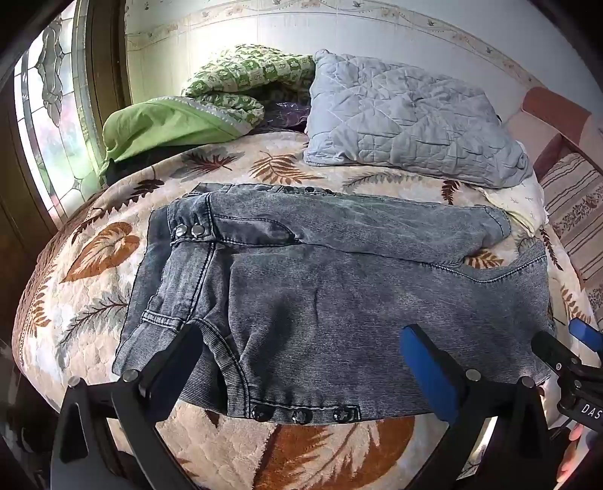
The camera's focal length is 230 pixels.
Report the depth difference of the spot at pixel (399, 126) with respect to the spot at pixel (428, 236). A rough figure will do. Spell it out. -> fourteen centimetres
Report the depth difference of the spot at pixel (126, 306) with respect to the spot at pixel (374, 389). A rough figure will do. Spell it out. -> five centimetres
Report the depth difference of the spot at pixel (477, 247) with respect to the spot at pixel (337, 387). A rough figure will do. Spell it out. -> ten centimetres
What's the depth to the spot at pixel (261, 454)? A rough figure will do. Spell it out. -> thirteen centimetres
